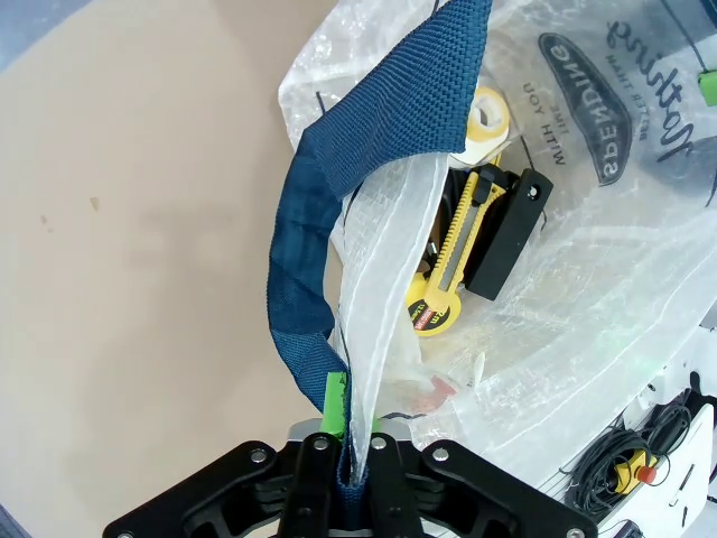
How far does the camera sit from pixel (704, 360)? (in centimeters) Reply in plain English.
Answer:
It's roughly 51 cm from the lens.
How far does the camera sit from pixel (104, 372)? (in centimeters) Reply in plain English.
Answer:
It's roughly 34 cm from the lens.
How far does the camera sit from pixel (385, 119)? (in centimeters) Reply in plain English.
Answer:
It's roughly 10 cm from the lens.
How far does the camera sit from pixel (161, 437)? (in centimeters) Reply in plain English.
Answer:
It's roughly 37 cm from the lens.
